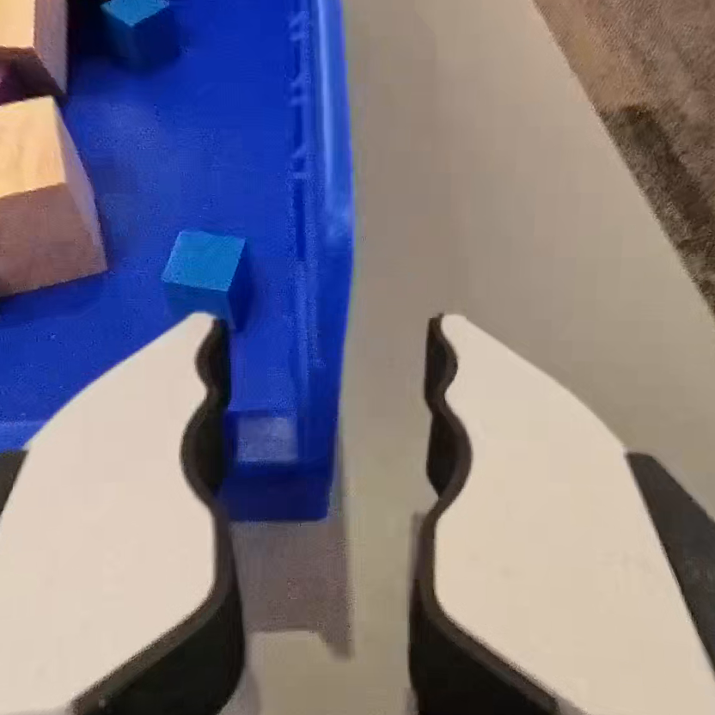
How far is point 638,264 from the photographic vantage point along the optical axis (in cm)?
22.9

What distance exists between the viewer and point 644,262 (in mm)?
229

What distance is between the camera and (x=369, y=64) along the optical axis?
285mm

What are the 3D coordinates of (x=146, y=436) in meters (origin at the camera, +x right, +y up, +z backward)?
(-0.029, -0.011, -0.093)

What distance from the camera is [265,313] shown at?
0.213 metres

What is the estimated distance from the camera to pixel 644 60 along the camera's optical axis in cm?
140.7

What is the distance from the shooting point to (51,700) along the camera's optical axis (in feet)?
0.199

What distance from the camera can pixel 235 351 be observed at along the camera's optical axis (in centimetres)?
20.6

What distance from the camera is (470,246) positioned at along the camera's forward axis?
23.3 centimetres

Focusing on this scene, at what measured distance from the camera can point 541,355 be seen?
20.9 centimetres
